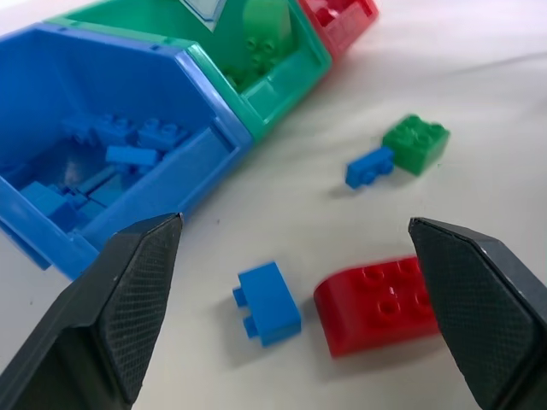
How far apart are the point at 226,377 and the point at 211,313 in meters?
0.03

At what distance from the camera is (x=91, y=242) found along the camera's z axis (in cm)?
14.0

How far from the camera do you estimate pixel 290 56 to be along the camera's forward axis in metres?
0.25

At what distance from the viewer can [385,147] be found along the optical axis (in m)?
0.21

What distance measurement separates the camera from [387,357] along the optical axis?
5.36 inches

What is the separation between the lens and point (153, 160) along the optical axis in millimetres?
198

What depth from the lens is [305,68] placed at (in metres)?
0.26

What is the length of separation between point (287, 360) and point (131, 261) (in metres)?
0.10

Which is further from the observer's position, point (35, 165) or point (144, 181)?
point (35, 165)

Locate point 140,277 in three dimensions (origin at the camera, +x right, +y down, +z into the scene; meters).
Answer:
(-0.028, 0.015, 0.071)

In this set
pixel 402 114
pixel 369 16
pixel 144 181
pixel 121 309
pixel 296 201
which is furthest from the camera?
pixel 369 16

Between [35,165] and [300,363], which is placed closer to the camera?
[300,363]

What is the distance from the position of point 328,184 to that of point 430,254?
0.412ft

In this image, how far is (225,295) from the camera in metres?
0.17

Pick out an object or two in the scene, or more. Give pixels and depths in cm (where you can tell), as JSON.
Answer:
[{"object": "green bin", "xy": [286, 82], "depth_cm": 24.2}, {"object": "red bin", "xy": [342, 18], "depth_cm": 30.1}, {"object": "small blue block", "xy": [268, 303], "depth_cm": 14.7}, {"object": "blue bin", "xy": [155, 175], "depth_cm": 16.6}, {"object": "green block", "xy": [416, 143], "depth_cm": 20.8}, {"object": "table", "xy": [479, 94]}]

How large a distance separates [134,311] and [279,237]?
0.12m

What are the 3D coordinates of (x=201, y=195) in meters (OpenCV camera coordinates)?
(-0.039, -0.006, 0.181)

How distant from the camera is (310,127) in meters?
0.26
